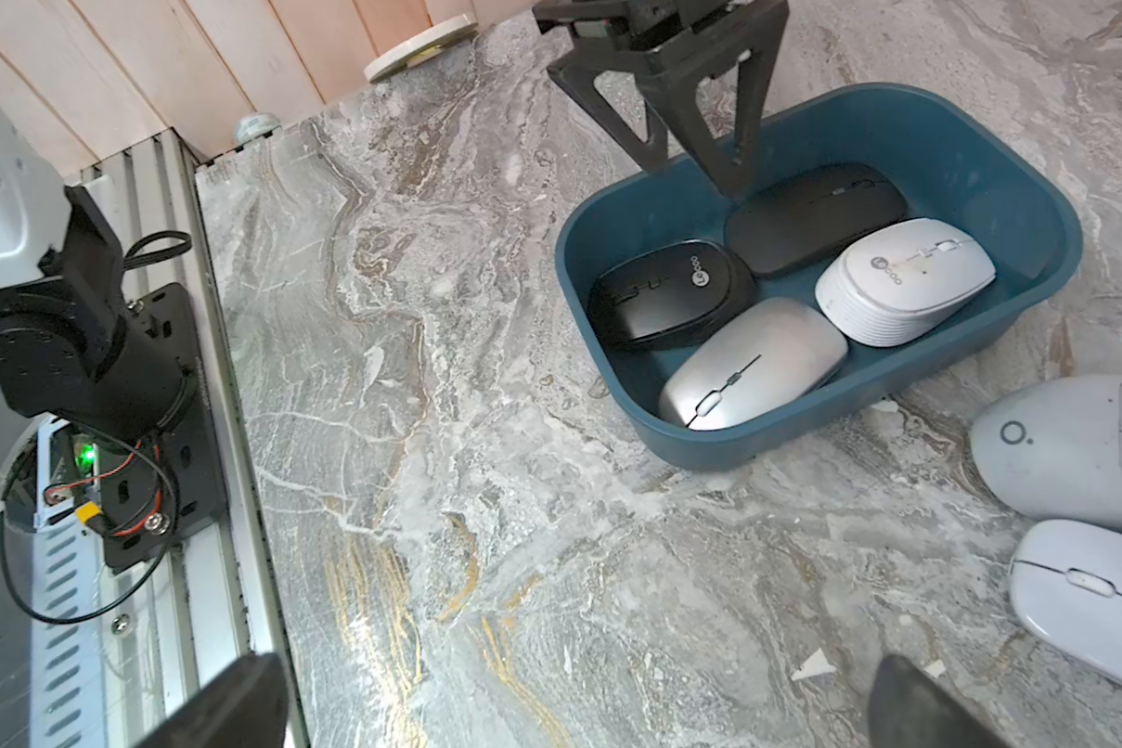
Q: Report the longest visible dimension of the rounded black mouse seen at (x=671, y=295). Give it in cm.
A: approximately 9.8 centimeters
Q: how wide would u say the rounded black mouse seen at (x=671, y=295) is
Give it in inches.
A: approximately 2.3 inches
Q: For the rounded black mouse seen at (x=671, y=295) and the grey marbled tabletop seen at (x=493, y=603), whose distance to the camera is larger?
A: the rounded black mouse
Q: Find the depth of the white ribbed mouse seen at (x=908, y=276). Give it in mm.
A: approximately 338 millimeters
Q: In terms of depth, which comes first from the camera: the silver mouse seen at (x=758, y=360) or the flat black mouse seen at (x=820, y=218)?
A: the silver mouse
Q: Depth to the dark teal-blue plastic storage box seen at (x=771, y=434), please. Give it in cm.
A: approximately 30.1 centimeters
